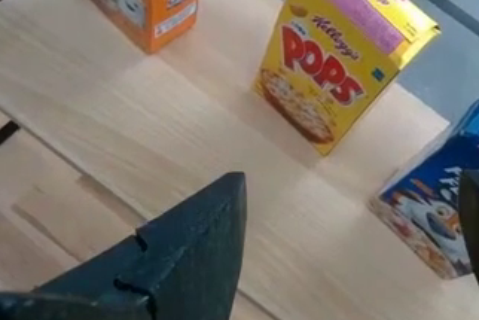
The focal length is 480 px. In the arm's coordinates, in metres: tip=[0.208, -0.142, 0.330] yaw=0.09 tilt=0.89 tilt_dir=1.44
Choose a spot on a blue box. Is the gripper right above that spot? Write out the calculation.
Blue box: at (438, 185)
Spot straight below the gripper: (241, 301)
Error right in the image: about 0.093 m
Error up in the image: about 0.054 m
Image right, in the arm's axes = (cos(yaw), sin(yaw)) = (cos(0.09), sin(0.09)) = (0.996, 0.090)
Image up, in the arm's axes = (-sin(yaw), cos(yaw)) = (-0.090, 0.996)
Move = error right * image right + error up * image up = 0.093 * (0.996, 0.090) + 0.054 * (-0.090, 0.996) = (0.088, 0.062) m
Target = tip + move = (0.208, -0.142) + (0.088, 0.062) = (0.296, -0.080) m
Distance to move = sqrt(0.088^2 + 0.062^2) = 0.108 m
Lined up (within 0.02 m)? 0.108 >= 0.02, so no
